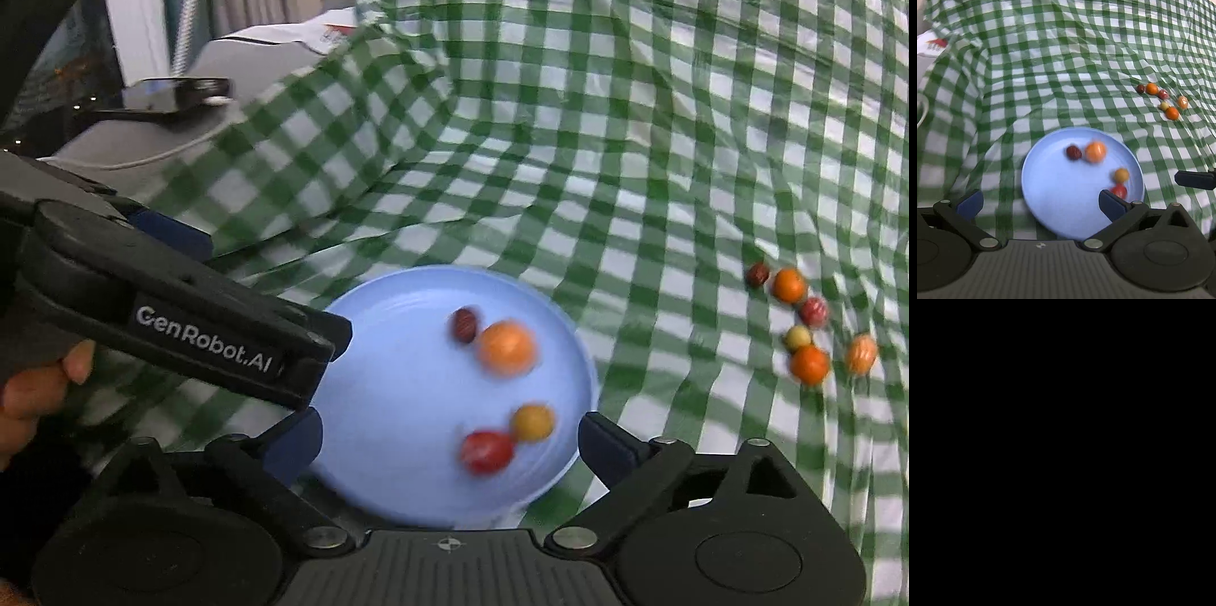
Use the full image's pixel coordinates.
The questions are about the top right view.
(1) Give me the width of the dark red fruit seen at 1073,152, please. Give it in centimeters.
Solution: 2.7
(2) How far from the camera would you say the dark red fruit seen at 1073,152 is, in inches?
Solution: 11.9
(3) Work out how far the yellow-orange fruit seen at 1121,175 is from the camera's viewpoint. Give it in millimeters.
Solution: 267
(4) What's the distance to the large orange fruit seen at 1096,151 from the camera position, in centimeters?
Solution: 28.8
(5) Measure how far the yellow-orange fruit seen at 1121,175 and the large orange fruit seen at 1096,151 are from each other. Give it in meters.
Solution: 0.059
